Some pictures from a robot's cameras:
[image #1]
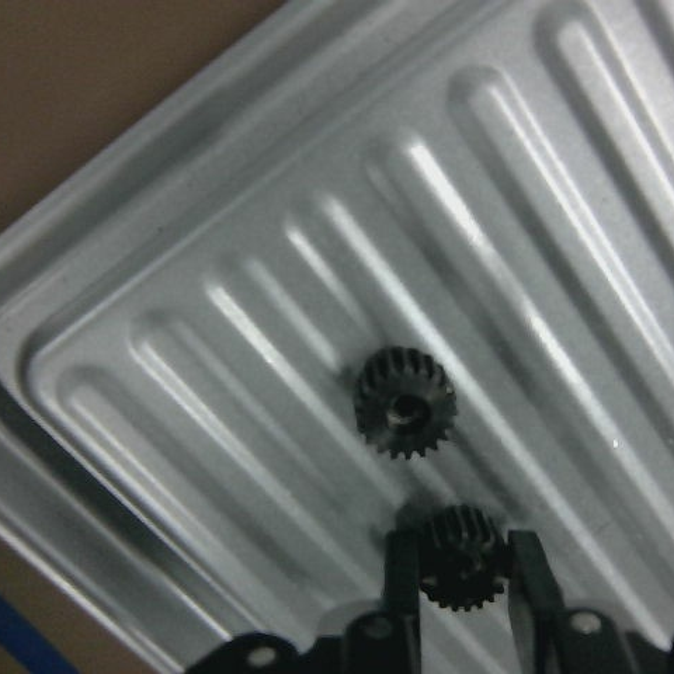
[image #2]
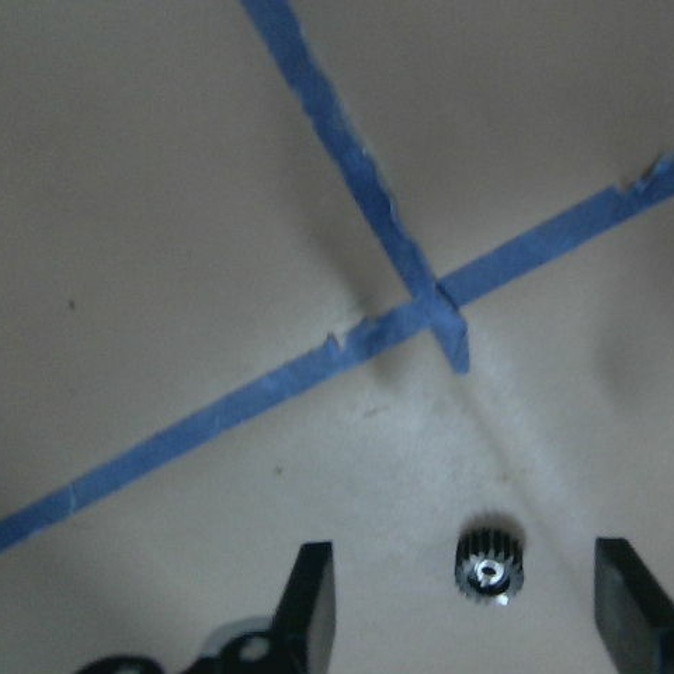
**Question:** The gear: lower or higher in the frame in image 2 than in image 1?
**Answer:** lower

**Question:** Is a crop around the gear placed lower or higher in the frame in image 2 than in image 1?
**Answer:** lower

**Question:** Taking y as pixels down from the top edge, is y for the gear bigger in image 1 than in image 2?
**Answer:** no

